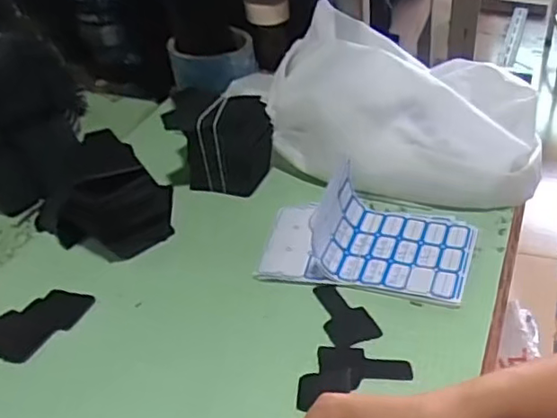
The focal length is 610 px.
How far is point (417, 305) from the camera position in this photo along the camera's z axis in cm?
57.5

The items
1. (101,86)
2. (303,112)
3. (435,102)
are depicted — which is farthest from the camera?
(101,86)

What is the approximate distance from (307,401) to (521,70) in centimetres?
235.1

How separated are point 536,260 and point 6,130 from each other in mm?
1338

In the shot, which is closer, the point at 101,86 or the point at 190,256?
the point at 190,256

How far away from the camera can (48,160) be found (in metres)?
0.745

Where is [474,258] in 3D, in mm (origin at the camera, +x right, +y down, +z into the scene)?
(208, 51, 615)

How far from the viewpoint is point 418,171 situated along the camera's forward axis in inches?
27.30

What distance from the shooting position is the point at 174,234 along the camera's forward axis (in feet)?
2.303

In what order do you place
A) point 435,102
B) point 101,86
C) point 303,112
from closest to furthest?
point 435,102 < point 303,112 < point 101,86

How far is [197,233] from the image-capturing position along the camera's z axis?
705 mm

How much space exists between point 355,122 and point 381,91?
0.048m

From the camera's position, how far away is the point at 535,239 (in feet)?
5.471

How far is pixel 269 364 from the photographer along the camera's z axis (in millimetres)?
548

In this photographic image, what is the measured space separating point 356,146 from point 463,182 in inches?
5.14

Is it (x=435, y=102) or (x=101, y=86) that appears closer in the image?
(x=435, y=102)

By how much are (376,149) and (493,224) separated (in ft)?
0.526

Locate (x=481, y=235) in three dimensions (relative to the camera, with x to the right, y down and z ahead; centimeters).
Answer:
(22.5, 2.7, 64.0)

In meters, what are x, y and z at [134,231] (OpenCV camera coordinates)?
(-0.142, 0.026, 0.667)

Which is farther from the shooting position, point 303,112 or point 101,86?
point 101,86

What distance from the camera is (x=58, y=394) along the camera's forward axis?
1.814ft

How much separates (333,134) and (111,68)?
17.16 inches

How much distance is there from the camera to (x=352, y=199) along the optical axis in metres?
0.689
